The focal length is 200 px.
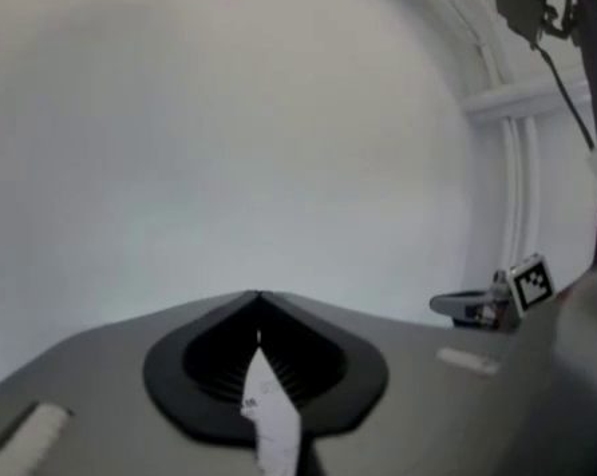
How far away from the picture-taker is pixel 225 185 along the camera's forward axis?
0.500m

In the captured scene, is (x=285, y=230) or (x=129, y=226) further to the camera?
(x=285, y=230)

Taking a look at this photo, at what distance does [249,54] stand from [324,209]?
0.567 meters

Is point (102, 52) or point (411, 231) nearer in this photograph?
point (102, 52)

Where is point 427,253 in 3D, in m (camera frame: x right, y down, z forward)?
(0.718, 0.103, 1.097)

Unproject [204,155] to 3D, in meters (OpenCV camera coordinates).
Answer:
(-0.240, -0.211, 0.452)

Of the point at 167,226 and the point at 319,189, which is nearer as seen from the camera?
the point at 167,226

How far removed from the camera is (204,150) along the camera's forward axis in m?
0.448

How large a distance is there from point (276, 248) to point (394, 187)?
0.602 metres

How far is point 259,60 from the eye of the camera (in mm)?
468

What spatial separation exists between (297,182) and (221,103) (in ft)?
1.086

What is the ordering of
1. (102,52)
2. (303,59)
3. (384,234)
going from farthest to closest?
(384,234), (303,59), (102,52)

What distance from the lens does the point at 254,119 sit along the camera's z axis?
50.4 centimetres

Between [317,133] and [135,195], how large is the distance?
585mm

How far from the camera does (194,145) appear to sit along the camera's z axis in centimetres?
43.2

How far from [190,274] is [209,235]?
0.119m

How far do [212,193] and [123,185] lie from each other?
0.751 feet

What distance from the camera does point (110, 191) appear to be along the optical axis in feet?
1.127

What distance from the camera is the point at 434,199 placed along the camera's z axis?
1.056 m

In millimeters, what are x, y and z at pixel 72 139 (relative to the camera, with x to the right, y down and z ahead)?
(-533, -217, 257)

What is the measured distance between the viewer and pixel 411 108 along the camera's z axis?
872 mm

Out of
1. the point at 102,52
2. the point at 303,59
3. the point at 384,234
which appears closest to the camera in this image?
the point at 102,52

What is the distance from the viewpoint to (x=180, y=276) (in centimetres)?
48.0
